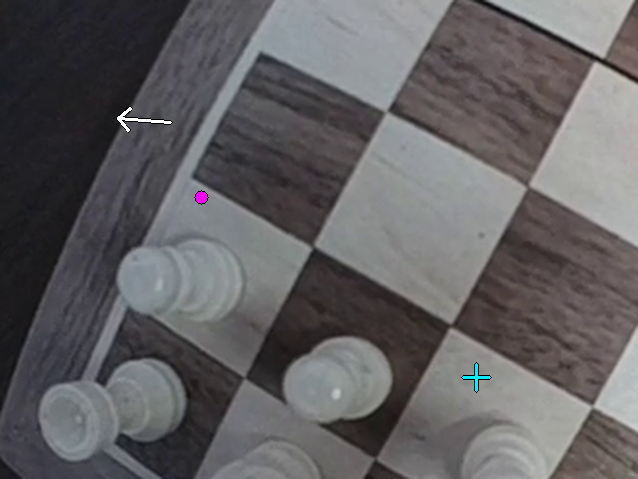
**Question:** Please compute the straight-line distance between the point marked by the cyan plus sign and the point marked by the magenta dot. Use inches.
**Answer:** approx. 2.6 inches

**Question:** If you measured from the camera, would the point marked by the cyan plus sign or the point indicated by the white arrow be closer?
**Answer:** the point marked by the cyan plus sign

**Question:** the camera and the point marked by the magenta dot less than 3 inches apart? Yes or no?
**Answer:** no

